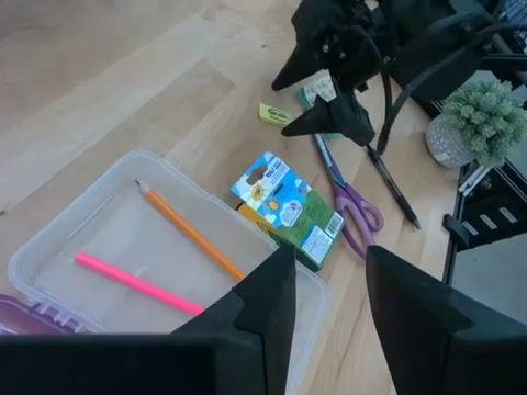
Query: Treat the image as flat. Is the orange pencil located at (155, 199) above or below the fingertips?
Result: above
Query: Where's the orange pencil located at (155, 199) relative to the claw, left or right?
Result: left
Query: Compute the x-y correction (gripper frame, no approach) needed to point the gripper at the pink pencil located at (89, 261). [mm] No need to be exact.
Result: 164 to the left; 74 down
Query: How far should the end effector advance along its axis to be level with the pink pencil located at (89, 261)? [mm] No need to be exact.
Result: 129
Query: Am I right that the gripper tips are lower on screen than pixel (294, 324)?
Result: no
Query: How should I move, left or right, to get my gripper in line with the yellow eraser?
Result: left
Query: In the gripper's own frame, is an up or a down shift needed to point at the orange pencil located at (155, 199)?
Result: down
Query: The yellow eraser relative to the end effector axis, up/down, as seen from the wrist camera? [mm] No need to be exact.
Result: 5 up
